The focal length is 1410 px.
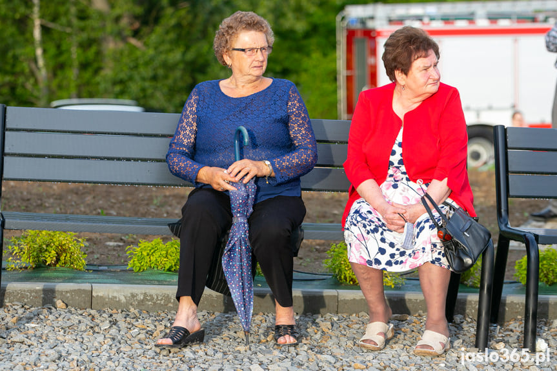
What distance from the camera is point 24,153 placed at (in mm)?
7543

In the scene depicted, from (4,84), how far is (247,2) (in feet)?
21.3

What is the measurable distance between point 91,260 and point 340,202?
19.9 ft

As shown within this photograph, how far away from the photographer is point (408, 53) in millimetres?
6539

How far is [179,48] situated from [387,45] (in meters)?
27.8

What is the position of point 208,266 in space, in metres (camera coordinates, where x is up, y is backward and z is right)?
(-0.36, -6.27, -0.31)

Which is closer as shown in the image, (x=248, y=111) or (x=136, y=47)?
(x=248, y=111)

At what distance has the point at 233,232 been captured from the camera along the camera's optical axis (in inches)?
250

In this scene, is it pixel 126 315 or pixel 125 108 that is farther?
pixel 125 108

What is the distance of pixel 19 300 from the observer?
23.5ft

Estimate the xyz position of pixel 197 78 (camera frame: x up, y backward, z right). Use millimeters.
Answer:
(2819, -37219, -2140)

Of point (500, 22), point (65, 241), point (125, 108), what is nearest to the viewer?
point (65, 241)

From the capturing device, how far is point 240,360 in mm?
6023

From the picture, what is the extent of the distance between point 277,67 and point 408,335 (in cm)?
4012

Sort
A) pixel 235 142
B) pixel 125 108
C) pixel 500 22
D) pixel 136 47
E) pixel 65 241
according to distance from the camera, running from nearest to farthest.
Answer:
pixel 235 142
pixel 65 241
pixel 125 108
pixel 500 22
pixel 136 47

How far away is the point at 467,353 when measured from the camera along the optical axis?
6281 millimetres

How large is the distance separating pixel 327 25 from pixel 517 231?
4141cm

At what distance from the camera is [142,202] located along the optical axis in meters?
13.3

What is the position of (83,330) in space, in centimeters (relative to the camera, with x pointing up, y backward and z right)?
(-68, -658, -91)

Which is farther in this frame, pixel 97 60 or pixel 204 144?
pixel 97 60

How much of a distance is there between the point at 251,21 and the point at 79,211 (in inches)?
220

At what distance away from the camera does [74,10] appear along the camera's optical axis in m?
33.7

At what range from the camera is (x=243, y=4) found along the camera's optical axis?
33812mm
